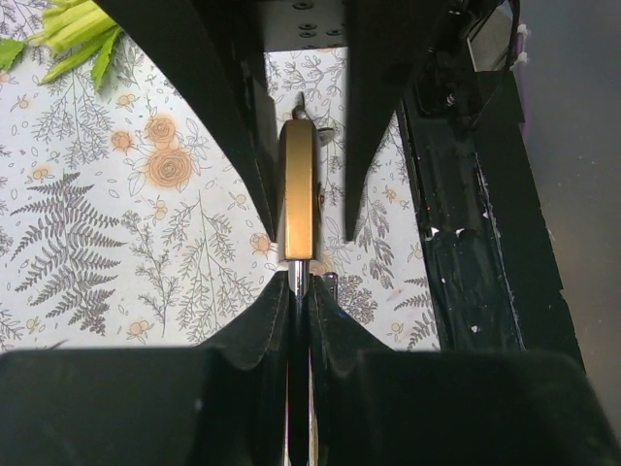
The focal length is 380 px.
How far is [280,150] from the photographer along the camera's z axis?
0.12 m

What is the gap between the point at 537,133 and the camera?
405mm

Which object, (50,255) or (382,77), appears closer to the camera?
(382,77)

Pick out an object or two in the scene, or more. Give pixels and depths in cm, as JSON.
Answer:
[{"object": "lock", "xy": [296, 184], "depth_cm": 11.9}, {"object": "shackle", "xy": [300, 276], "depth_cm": 11.9}]

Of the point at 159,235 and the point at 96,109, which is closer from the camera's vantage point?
the point at 159,235

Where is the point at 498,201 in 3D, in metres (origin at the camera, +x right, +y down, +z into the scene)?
(0.197, -0.035, 0.382)

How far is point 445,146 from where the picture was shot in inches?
15.53

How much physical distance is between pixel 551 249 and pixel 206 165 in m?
0.35

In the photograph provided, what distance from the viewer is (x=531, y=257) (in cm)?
37.0

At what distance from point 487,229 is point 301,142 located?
315mm

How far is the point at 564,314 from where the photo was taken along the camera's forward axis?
36.0cm

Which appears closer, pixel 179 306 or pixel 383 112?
pixel 383 112

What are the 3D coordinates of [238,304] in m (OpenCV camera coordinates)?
(-0.058, 0.061, 0.344)

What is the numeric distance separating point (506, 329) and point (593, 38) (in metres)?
0.36

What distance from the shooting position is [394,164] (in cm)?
38.4

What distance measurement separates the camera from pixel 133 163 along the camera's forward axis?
0.37 metres

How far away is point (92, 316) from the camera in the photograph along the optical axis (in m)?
0.33

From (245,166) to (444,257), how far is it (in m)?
0.29
